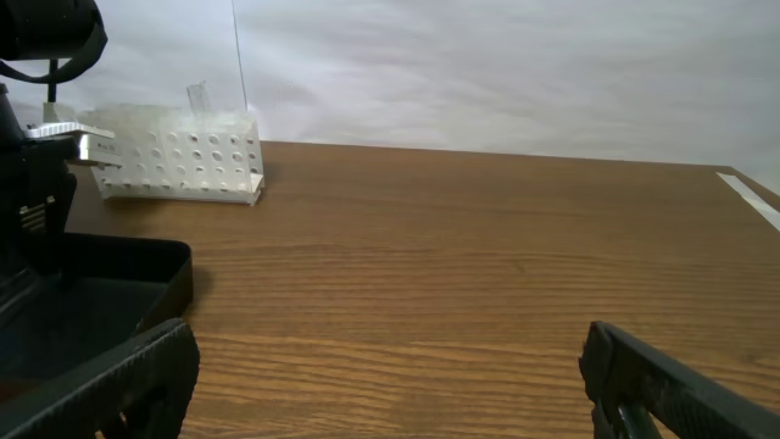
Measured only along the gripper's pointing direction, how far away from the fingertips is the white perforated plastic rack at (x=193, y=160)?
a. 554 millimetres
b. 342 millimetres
b
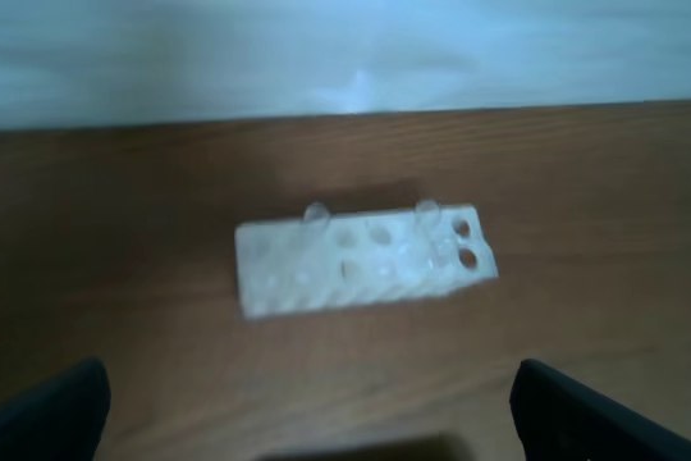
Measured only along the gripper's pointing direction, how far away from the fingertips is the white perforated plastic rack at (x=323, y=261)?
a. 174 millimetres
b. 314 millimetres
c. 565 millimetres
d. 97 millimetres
a
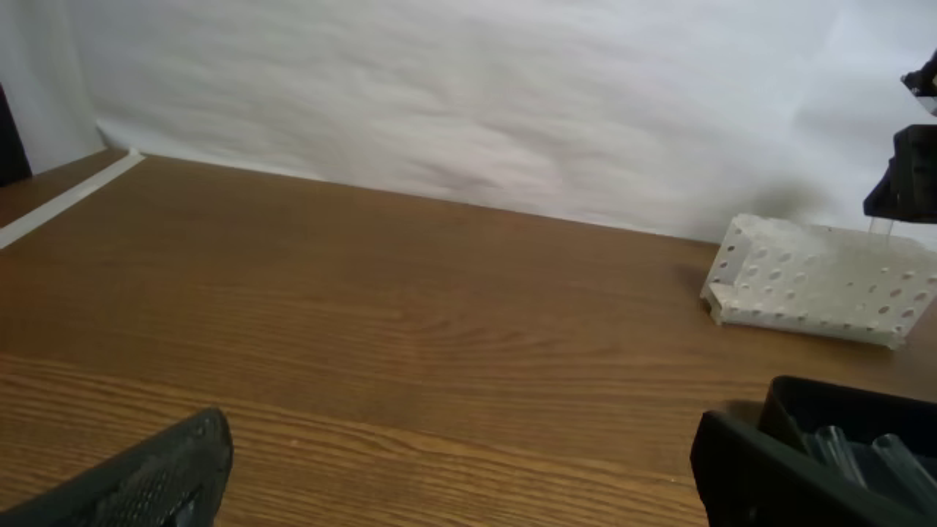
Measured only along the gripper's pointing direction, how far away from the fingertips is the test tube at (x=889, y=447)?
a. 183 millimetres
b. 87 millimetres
a
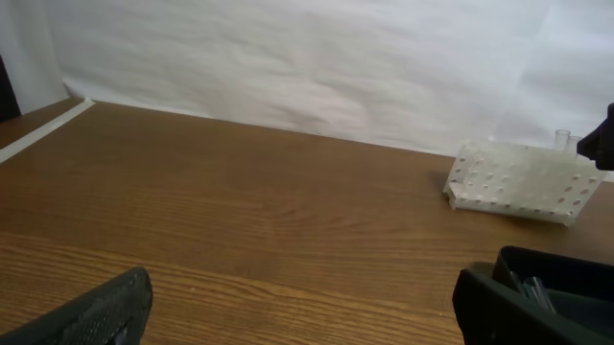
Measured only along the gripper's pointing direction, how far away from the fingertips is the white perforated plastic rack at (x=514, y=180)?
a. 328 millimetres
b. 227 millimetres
a
